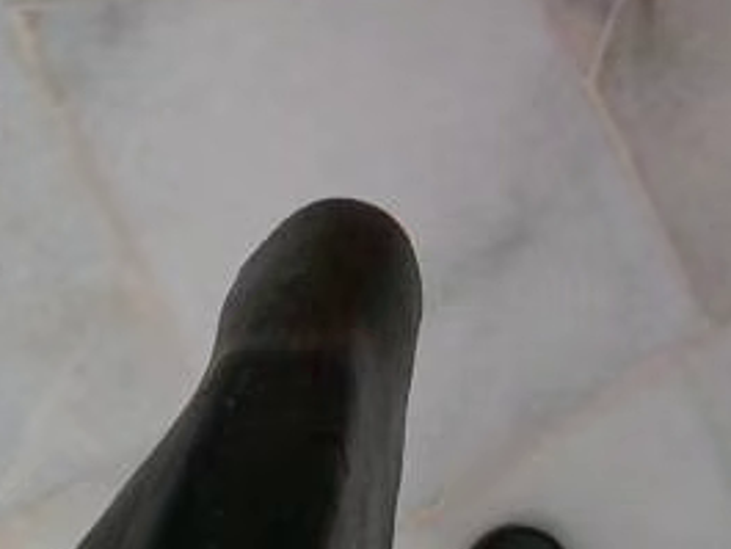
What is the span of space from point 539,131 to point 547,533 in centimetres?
23.8

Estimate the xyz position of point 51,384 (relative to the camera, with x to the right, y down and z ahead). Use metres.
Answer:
(-0.176, 0.063, 0.673)

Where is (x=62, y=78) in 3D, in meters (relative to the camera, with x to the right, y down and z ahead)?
(-0.177, -0.116, 0.694)

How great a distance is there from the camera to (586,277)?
0.658m

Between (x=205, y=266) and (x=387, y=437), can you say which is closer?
(x=387, y=437)

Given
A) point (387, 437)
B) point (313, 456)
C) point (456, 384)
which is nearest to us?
point (313, 456)

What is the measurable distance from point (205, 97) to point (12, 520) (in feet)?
0.862

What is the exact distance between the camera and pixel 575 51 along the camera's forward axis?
67.5 centimetres

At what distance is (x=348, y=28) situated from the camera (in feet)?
2.248

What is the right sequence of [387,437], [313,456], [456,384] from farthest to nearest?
[456,384]
[387,437]
[313,456]

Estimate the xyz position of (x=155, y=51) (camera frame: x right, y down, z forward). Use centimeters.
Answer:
(-12.3, -13.4, 69.2)

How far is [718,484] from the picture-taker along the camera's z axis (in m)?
0.640

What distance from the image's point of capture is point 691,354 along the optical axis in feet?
2.129

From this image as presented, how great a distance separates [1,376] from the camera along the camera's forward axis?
676 mm

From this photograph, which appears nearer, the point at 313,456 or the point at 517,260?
the point at 313,456

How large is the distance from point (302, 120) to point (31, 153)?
15.8 centimetres

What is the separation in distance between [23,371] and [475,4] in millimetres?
340

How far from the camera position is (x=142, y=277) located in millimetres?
676

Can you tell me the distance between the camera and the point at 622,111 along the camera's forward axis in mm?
669

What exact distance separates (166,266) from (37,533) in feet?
0.539

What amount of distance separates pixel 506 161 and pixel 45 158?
27.0cm

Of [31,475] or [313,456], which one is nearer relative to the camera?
[313,456]

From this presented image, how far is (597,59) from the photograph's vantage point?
673 mm
